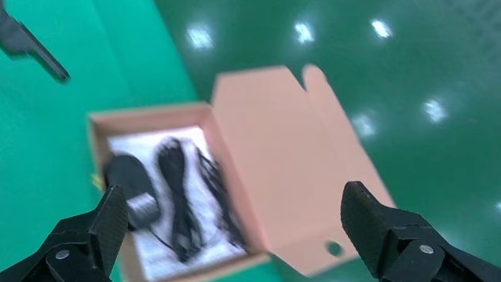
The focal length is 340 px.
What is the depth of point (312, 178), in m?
0.513
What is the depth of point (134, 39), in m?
0.605
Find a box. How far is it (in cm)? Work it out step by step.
Position in the image: (289, 154)
Edges: (219, 75), (262, 261)
Span in pixels = √((262 − 219)² + (261 − 75)²) = 191 px
True span ≈ 29.3 cm
Depth = focal length × true span / span in pixels = 340 × 29.3 / 191 = 52.2 cm
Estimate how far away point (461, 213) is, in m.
0.584
